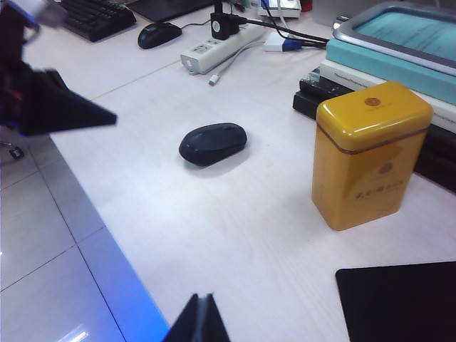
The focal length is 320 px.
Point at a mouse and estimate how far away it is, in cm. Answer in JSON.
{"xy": [211, 142], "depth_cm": 43.9}
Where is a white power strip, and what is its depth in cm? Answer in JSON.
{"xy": [203, 57], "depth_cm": 62.2}
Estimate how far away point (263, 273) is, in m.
0.33
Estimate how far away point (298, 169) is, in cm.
42.4
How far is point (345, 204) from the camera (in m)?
0.32
